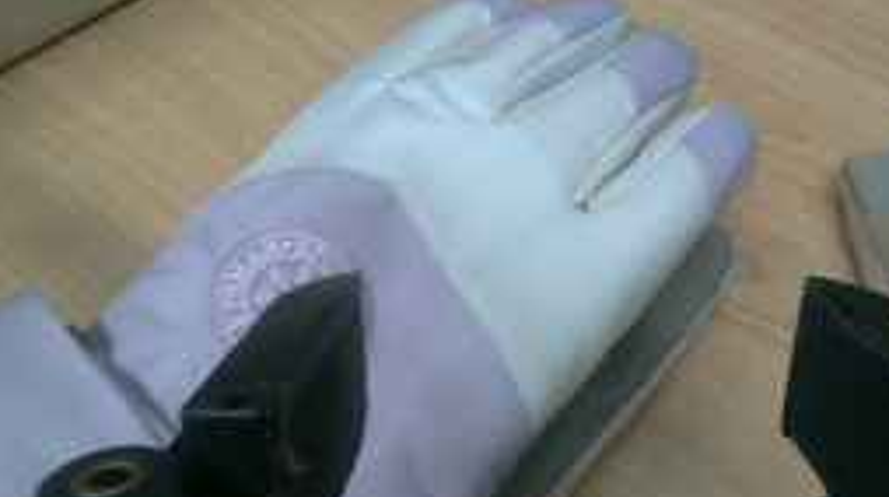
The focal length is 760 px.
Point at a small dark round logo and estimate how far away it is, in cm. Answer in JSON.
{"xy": [278, 260], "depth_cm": 14.7}
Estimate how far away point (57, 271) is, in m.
0.238
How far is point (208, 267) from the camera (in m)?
0.155
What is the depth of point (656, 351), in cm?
20.2
